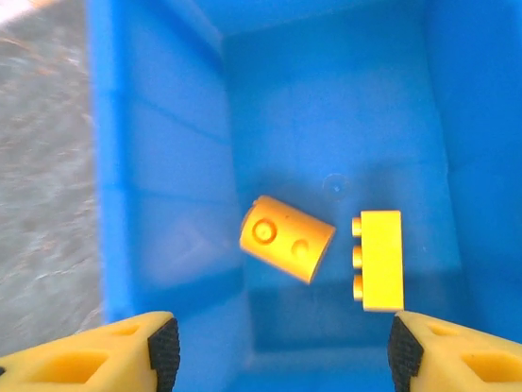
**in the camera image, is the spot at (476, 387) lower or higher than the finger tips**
lower

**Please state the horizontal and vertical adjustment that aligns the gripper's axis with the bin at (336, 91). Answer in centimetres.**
3.2 to the right, 2.8 up

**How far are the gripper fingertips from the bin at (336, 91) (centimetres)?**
16.5

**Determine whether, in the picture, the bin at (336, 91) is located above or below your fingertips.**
above

